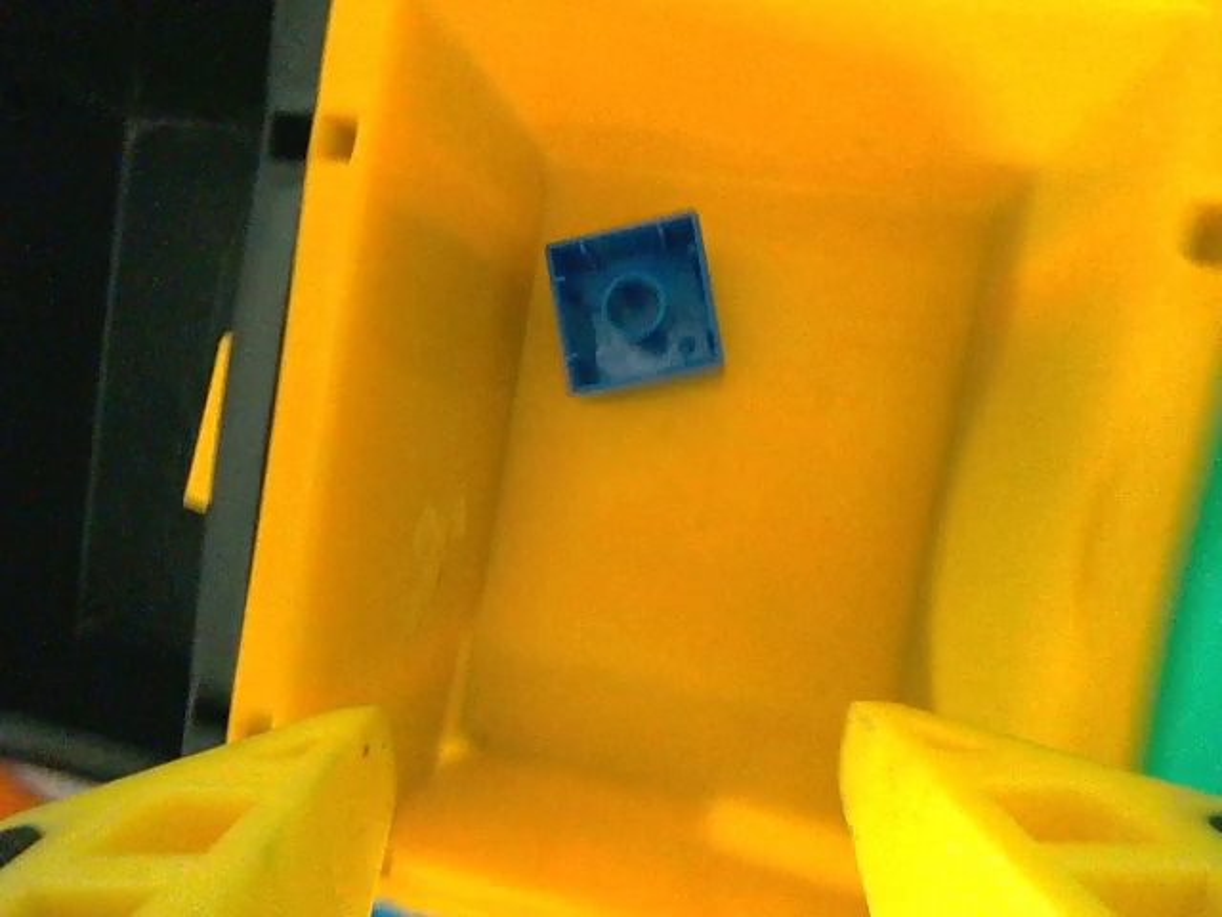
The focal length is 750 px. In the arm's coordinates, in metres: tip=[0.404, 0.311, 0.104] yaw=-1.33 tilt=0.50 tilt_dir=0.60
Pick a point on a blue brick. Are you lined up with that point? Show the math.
Blue brick: pixel (634, 302)
Going straight down, the gripper lands at: (678, 613)
Offset right in the picture ≈ -0.006 m
Offset up in the picture ≈ 0.068 m
Picture right, in the arm's axes = (cos(yaw), sin(yaw)) = (cos(-1.33), sin(-1.33)) = (0.238, -0.971)
Picture up, in the arm's axes = (-sin(yaw), cos(yaw)) = (0.971, 0.238)
Move = offset right × picture right + offset up × picture up = -0.006 × (0.238, -0.971) + 0.068 × (0.971, 0.238) = (0.065, 0.022) m
Goal = tip + move = (0.404, 0.311) + (0.065, 0.022) = (0.469, 0.333) m
Length of the move = √(0.065² + 0.022²) = 0.069 m
Lined up (within 0.02 m)? 0.069 ≥ 0.02, so no
